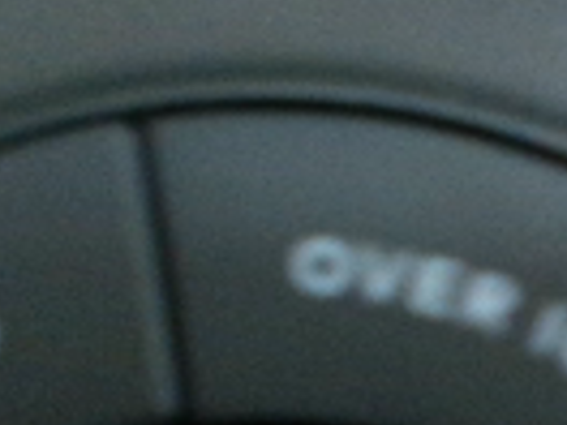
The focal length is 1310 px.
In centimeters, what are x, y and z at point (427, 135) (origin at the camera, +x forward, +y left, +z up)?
(5.5, -0.6, 0.3)

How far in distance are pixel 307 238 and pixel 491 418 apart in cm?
1.0

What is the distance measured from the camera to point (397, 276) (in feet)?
0.174

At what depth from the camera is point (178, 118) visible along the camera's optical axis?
0.183 ft

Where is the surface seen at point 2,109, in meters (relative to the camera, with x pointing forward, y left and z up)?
(0.057, 0.012, 0.004)

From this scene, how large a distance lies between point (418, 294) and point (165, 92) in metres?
0.014

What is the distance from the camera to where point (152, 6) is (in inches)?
2.29

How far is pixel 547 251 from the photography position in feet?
0.173

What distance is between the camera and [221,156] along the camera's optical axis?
0.055 metres

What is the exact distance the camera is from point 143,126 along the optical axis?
0.184 feet

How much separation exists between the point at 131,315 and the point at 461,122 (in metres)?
0.016

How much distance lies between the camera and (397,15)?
2.24 inches

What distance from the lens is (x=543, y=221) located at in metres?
0.053

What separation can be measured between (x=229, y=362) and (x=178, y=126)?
0.034 ft

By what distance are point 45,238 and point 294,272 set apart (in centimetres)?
1.0

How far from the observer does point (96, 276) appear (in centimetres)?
5.4

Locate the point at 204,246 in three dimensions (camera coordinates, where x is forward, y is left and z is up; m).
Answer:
(0.054, 0.003, -0.001)
